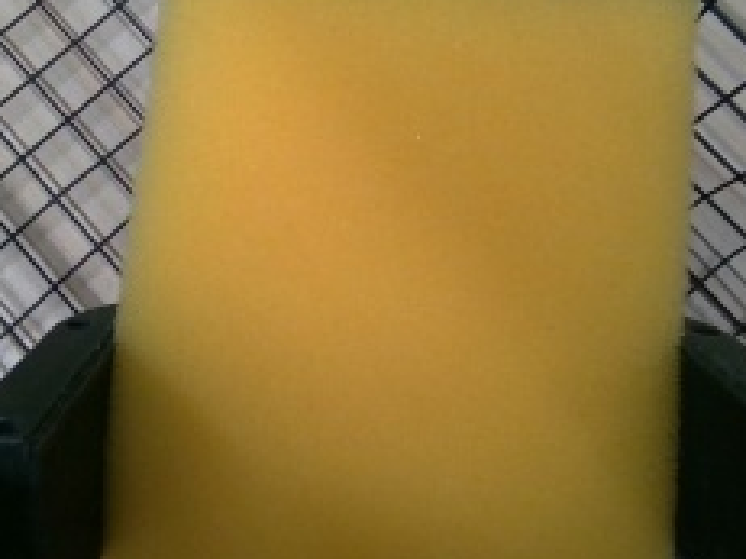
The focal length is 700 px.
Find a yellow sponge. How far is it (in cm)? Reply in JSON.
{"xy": [402, 344], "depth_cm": 8.2}
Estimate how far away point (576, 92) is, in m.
0.083
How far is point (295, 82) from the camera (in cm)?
8.3
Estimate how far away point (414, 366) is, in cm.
8.1
